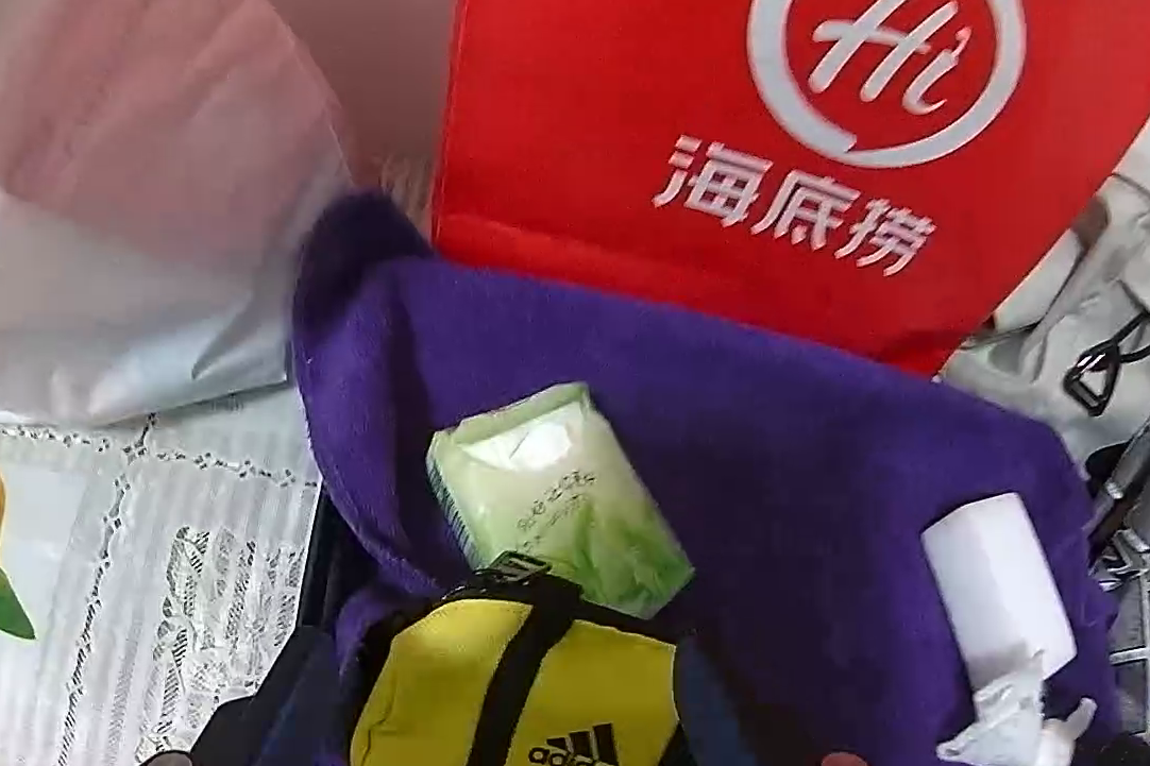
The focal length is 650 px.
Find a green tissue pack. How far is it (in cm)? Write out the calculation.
Pixel: (560, 511)
Endpoints: (472, 567), (634, 471)
Span in pixels = sqrt((634 - 472)^2 + (567 - 471)^2) = 188 px
Real span: about 5.7 cm
Distance = focal length * real span / span in pixels = 650 * 5.7 / 188 = 19.7 cm
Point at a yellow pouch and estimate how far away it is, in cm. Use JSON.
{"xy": [530, 743], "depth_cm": 15.1}
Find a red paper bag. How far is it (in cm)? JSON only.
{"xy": [783, 2], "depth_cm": 12.0}
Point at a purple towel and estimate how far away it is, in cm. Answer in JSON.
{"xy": [813, 478], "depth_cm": 23.5}
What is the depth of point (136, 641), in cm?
17.0
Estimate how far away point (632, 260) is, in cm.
20.9
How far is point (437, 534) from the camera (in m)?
0.19
